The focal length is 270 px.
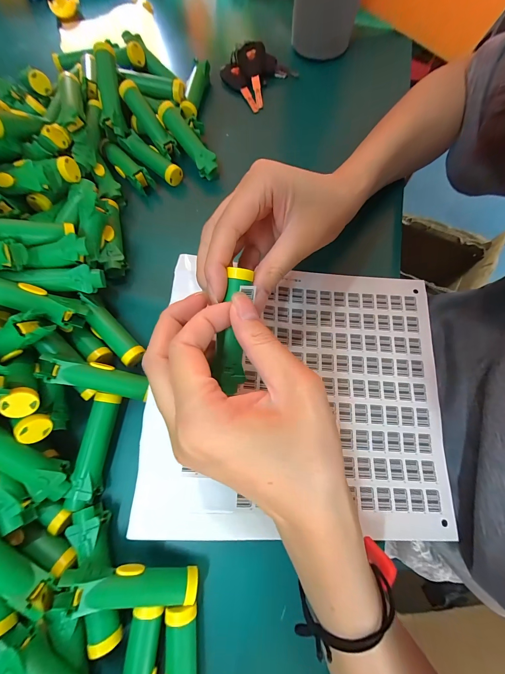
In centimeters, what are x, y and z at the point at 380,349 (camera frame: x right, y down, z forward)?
(11.2, 1.1, 23.4)

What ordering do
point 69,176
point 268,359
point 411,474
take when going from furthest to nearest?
point 69,176, point 411,474, point 268,359

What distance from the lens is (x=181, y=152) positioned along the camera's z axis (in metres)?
0.289

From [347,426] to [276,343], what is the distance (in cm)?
11.8

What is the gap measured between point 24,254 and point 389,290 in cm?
30.0

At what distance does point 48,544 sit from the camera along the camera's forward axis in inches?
7.22

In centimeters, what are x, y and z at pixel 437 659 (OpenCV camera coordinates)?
(24.2, 42.0, 35.0)

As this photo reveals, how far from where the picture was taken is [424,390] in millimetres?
226

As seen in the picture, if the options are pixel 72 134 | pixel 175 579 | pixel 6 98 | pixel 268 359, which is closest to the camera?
pixel 268 359

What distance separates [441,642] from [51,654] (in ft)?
1.605

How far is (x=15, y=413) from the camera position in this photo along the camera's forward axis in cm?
17.2

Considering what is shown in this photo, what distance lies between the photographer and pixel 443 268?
82.5 centimetres

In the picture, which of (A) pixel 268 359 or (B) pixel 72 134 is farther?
(B) pixel 72 134

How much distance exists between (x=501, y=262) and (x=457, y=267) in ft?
0.595

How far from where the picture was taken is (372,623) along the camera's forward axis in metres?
0.121

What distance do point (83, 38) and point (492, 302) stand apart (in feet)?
2.179

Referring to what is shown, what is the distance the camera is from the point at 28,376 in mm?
197

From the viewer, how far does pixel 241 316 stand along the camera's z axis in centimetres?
14.9

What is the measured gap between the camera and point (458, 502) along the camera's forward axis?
11.35 inches

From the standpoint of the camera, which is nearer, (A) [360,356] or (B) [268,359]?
(B) [268,359]

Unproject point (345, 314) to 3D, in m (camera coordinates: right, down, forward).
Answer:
(0.084, -0.021, 0.243)

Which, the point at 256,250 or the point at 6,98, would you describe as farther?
the point at 6,98

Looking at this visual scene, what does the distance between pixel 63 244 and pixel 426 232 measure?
879 millimetres
